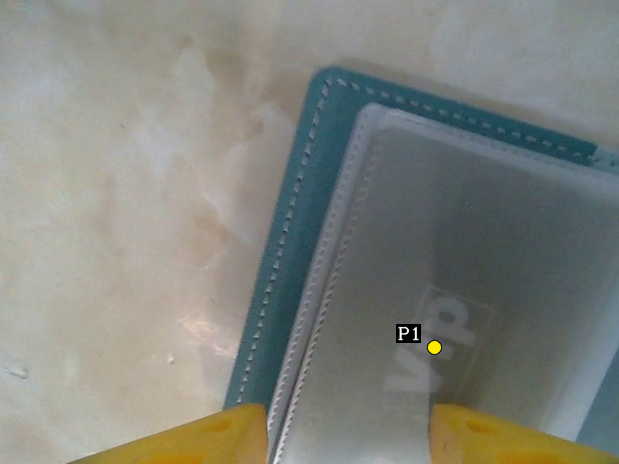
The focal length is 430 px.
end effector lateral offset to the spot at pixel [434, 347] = 0.7 inches to the right
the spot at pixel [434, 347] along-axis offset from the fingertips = 0.2 inches
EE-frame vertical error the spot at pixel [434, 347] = 0.7 inches up
